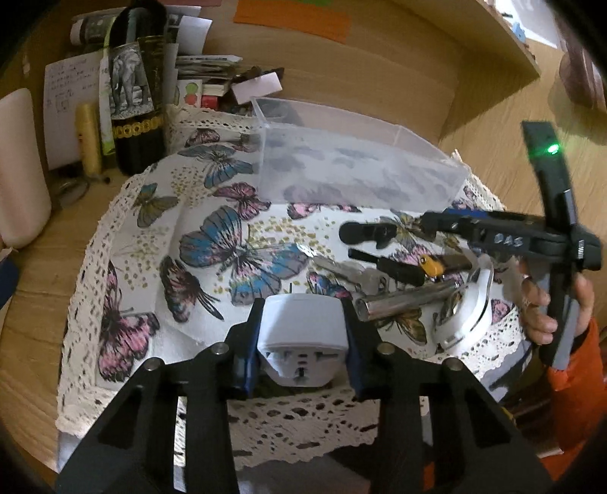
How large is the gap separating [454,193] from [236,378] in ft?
1.036

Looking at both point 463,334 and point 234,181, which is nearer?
point 463,334

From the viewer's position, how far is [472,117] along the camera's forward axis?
14.70 inches

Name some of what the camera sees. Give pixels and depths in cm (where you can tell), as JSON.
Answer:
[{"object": "cream mug", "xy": [19, 171]}, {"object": "orange sleeve", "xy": [569, 380]}, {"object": "white plug adapter", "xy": [302, 323], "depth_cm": 8.5}, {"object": "black flashlight", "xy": [364, 232], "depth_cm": 19.5}, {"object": "silver tube", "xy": [406, 300], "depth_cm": 14.9}, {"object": "dark wine bottle", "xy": [137, 95], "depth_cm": 15.6}]

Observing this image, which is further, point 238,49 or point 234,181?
point 238,49

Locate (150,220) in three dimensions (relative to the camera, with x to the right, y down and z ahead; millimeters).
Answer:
(-124, -20, 158)

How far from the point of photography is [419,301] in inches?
6.06

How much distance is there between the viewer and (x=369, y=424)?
89 mm

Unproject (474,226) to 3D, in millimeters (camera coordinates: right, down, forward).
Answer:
(125, -14, 136)

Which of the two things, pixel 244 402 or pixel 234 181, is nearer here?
pixel 244 402

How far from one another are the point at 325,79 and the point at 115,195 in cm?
39.4

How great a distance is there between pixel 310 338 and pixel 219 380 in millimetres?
35

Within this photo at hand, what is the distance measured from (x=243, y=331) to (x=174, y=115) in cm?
29.2

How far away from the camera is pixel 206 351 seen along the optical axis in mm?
71

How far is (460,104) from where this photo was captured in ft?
1.300

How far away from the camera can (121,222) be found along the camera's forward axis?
0.149 metres

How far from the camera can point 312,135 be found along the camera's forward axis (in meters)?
0.169

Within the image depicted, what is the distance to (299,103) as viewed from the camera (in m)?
0.278
